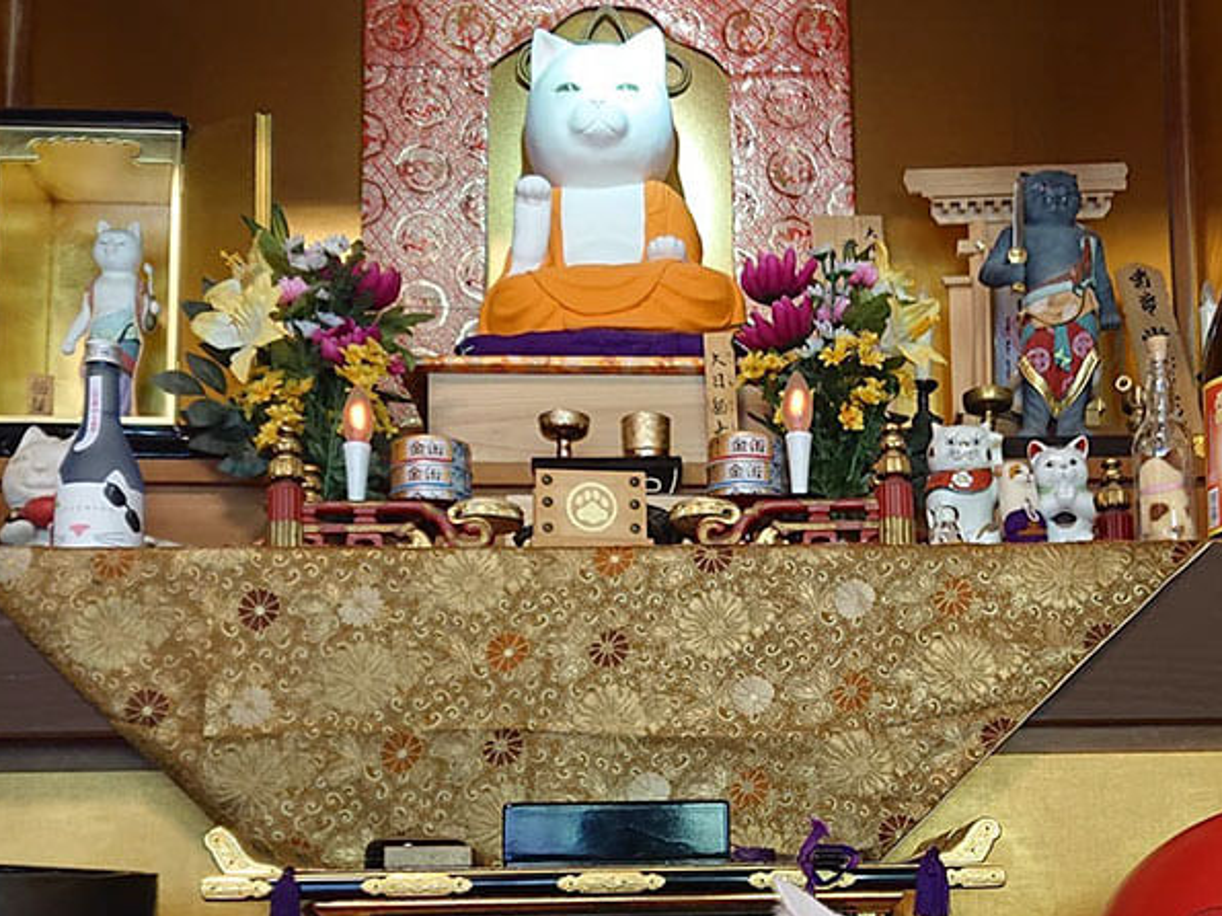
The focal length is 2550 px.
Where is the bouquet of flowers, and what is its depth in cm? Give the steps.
Pixel: (292, 352)
Opposite edges: (222, 469), (360, 243)
Span in pixels = √((360 - 222)² + (469 - 243)²) = 265 px
Physical span ≈ 21.3 cm
Depth = focal length · physical span / span in pixels = 2550 · 21.3 / 265 = 205.0 cm
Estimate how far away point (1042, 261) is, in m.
2.498
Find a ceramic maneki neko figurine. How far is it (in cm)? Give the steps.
Pixel: (602, 216)
Opposite edges: (594, 44), (606, 352)
Span in pixels = √((606 - 594)² + (352 - 44)²) = 308 px
Physical span ≈ 30.3 cm
Depth = focal length · physical span / span in pixels = 2550 · 30.3 / 308 = 250.9 cm
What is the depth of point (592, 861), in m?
1.660
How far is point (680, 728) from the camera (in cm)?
178.1
